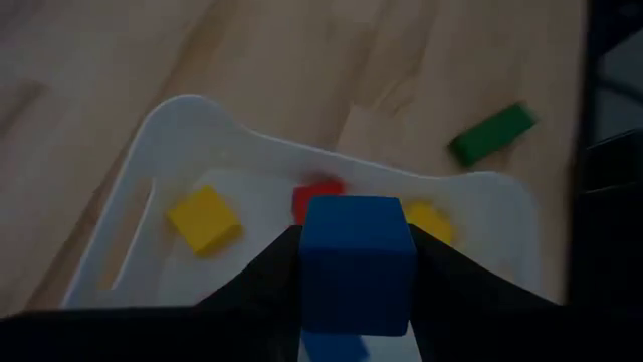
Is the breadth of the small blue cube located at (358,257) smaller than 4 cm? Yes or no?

Yes.

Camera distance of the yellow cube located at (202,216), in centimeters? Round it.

19 cm.

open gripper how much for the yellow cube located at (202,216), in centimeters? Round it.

3 cm.

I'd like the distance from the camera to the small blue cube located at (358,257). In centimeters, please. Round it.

8 cm.

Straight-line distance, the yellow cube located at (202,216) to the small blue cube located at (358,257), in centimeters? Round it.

14 cm.

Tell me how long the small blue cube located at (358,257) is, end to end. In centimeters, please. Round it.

4 cm.

